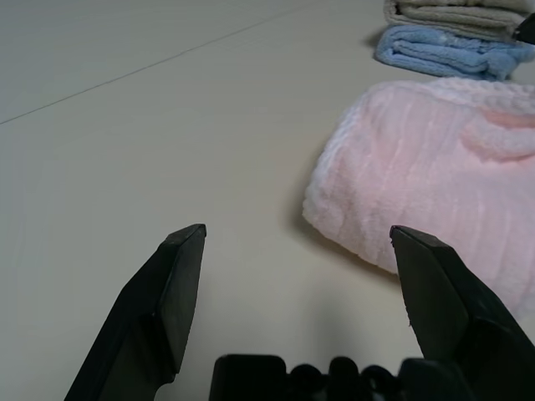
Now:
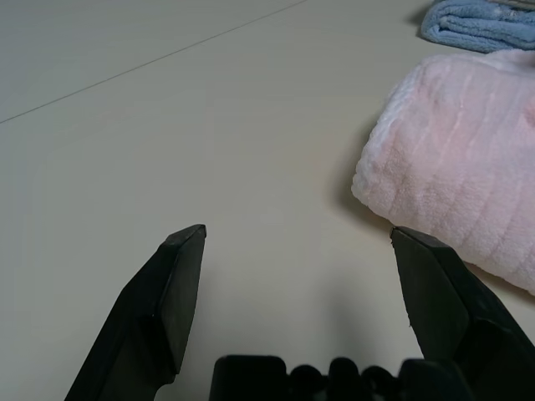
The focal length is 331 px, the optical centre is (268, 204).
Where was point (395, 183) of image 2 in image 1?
[343, 208]
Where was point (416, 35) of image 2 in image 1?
[372, 57]
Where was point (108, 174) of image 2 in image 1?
[57, 203]
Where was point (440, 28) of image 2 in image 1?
[394, 52]
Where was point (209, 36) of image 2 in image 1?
[170, 57]
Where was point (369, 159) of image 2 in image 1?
[316, 186]
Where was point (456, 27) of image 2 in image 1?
[407, 51]
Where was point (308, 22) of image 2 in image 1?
[268, 43]
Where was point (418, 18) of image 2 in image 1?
[374, 41]
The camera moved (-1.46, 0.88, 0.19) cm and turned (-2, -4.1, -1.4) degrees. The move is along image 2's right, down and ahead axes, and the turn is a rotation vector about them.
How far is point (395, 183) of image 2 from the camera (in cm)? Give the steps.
Same point in image 1: (343, 208)
Lens distortion: small
Corrected for the turn = (343, 208) rotated by (2, 4.1, 1.4) degrees = (368, 199)
Parallax in x = 368 - 395 = -27 px
Pixels from centre = 368 - 268 = 100 px
Depth = (focal length · move right - pixels from centre · move ahead) / parallax = (331 · (-1.46) - 100 · 0.19) / (-27) = (-483.26 - 19) / (-27) = -502.26 / (-27) = 18.6 cm
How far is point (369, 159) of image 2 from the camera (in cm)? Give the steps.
Same point in image 1: (316, 186)
Lens distortion: small
Corrected for the turn = (316, 186) rotated by (2, 4.1, 1.4) degrees = (341, 176)
Parallax in x = 341 - 369 = -28 px
Pixels from centre = 341 - 268 = 73 px
Depth = (focal length · move right - pixels from centre · move ahead) / parallax = (331 · (-1.46) - 73 · 0.19) / (-28) = (-483.26 - 13.87) / (-28) = -497.13 / (-28) = 17.8 cm
